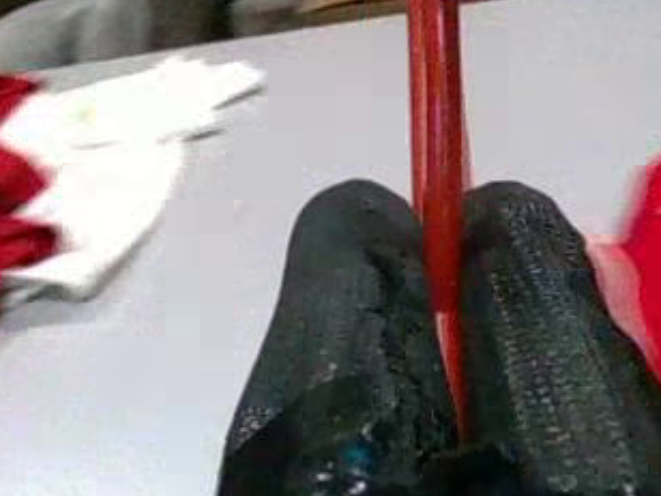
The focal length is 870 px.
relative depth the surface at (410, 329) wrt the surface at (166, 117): -0.600 metres
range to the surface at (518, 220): 0.081 metres
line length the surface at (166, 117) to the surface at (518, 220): 0.612 metres
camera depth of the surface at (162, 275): 0.484 metres
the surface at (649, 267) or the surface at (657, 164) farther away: the surface at (657, 164)
